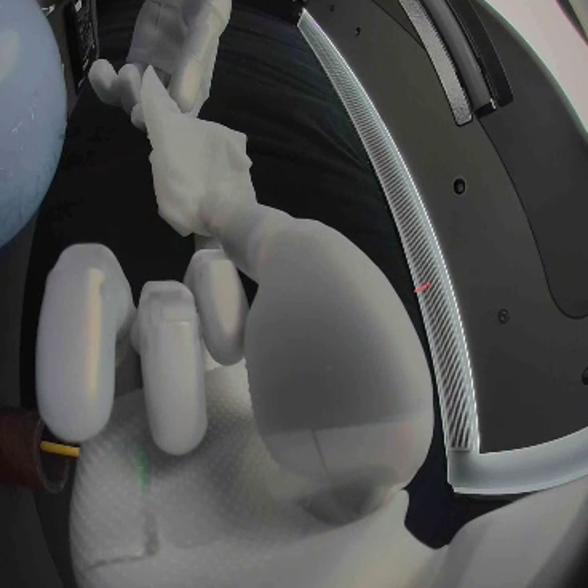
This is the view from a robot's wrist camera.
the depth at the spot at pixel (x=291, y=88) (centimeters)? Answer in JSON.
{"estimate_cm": 112.0}
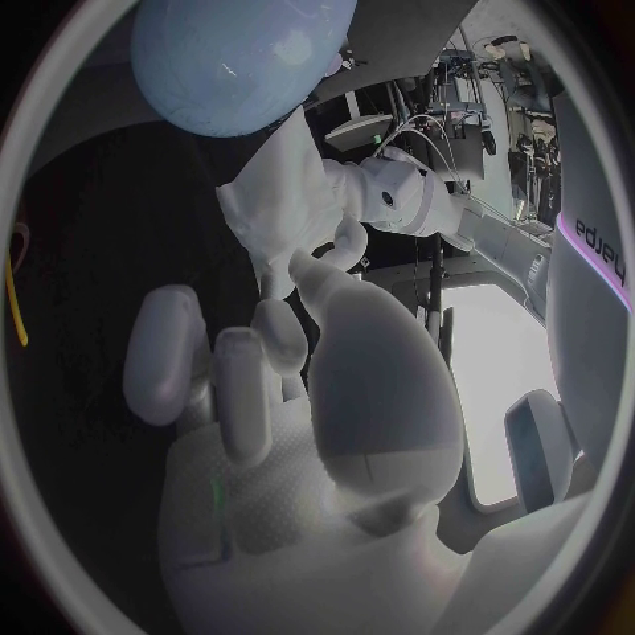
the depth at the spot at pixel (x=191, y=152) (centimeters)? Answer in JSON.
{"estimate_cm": 46.7}
